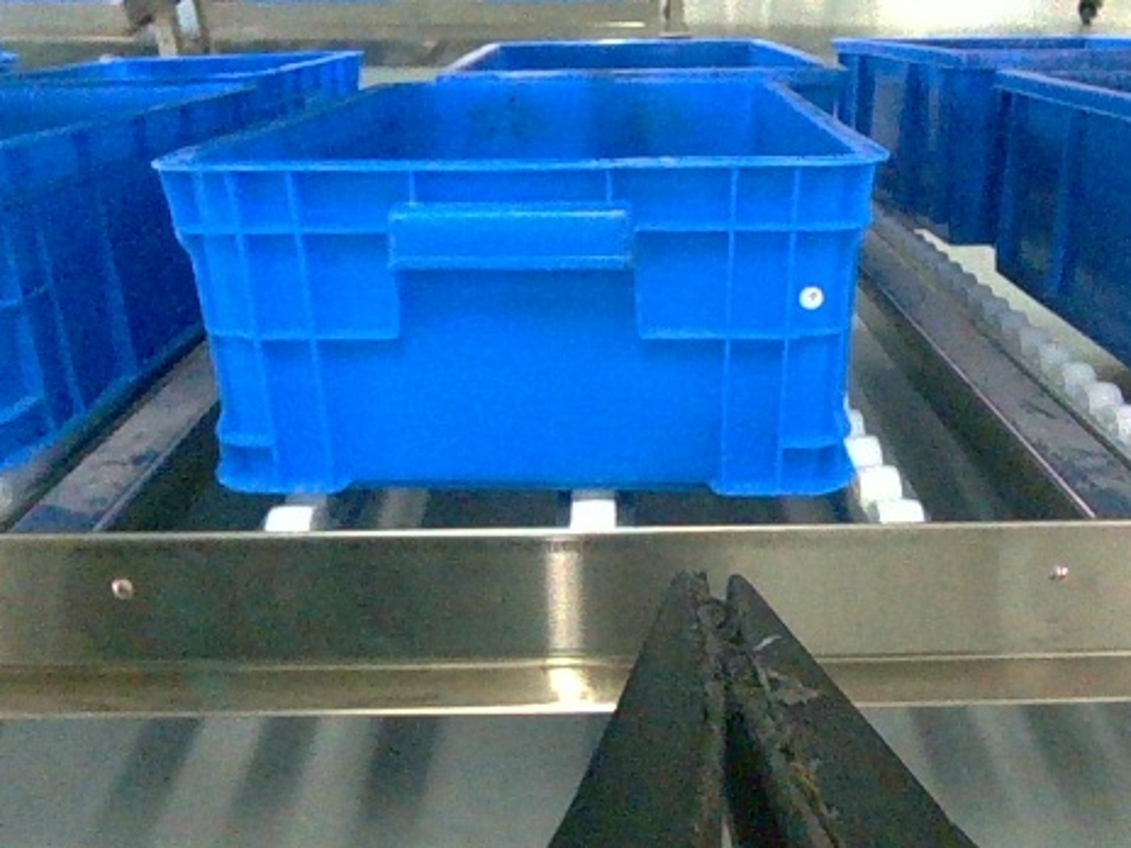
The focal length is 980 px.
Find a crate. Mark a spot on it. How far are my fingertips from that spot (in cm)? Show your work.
Where the fingertips would meet: pixel (691, 612), depth ≈ 10.1 cm
Crate: pixel (520, 276), depth ≈ 42.0 cm
Forward = object depth - fingertip depth = 42.0 - 10.1 = 31.9 cm
Right of the fingertips ≈ -4.5 cm
Down from the fingertips ≈ -7.3 cm
Straight-line distance = √(forward² + right² + down²) = √(31.9² + (-4.5)² + (-7.3)²) = 33.0 cm
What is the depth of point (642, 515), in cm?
47.9
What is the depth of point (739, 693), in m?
0.081
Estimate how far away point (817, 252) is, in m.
0.417
